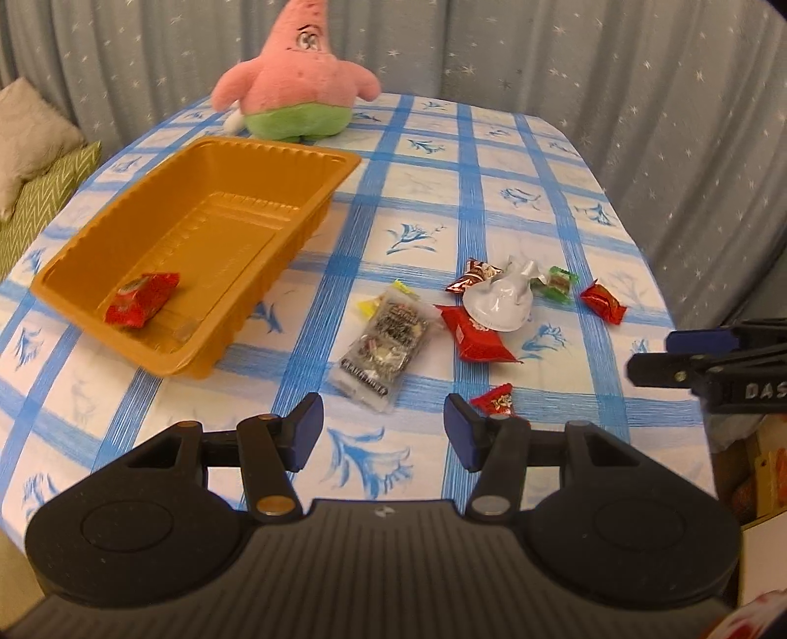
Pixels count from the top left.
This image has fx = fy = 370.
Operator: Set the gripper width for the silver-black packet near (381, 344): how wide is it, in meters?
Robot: 0.037 m
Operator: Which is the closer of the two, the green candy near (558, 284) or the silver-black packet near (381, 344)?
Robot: the silver-black packet
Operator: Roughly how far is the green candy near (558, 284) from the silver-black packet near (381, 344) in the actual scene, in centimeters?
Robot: 17.4 cm
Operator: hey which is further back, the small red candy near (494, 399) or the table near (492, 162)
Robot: the table
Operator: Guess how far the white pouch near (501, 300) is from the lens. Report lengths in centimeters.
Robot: 25.9 cm
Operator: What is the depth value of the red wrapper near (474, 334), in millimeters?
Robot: 244 mm
